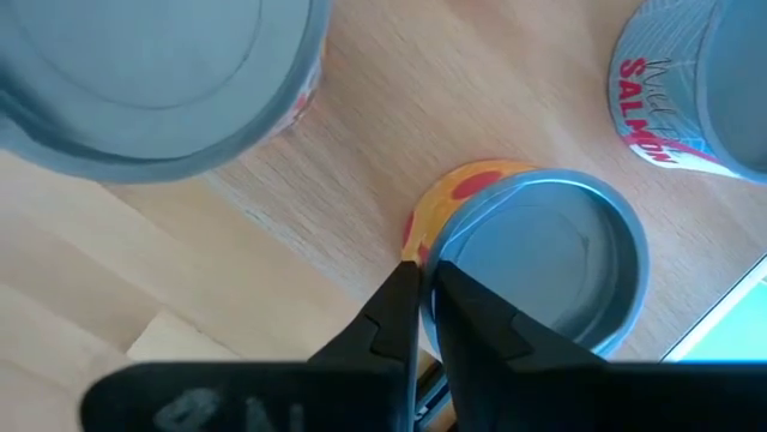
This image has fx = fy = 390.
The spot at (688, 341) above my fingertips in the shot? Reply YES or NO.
NO.
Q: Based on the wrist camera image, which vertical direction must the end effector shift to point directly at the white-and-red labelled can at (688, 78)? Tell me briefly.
Up, toward the white-and-red labelled can at (688, 78).
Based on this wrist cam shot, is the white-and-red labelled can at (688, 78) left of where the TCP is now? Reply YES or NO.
NO.
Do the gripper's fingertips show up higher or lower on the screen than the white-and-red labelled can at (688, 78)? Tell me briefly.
The gripper's fingertips are lower in the camera image.
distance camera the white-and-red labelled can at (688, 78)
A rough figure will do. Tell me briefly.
I'd estimate 4 inches.
